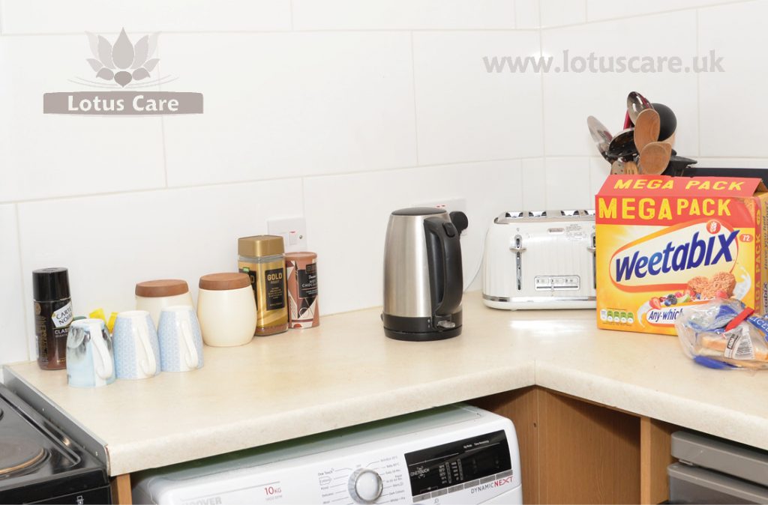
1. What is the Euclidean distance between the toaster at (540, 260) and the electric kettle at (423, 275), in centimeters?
about 30 cm
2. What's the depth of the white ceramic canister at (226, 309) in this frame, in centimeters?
about 230 cm
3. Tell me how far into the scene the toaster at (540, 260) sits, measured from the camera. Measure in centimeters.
about 247 cm
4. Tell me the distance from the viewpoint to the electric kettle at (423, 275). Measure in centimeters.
about 228 cm
